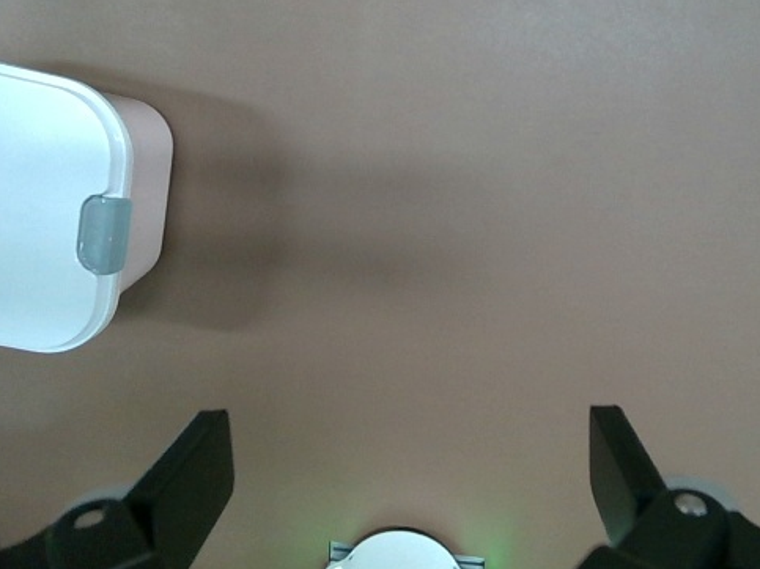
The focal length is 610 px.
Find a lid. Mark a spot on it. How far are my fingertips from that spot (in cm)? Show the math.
Where the fingertips would meet: pixel (412, 418), depth ≈ 16.4 cm
Lid: pixel (36, 146), depth ≈ 48.6 cm
Ahead = object depth - fingertip depth = 48.6 - 16.4 = 32.2 cm
Right of the fingertips ≈ -32.4 cm
Down from the fingertips ≈ -10.0 cm
Straight-line distance = sqrt(ahead^2 + right^2 + down^2) = sqrt(32.2^2 + (-32.4)^2 + (-10.0)^2) = 46.8 cm
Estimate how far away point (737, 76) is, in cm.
60.8
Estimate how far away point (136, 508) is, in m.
0.113
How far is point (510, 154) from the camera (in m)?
0.632
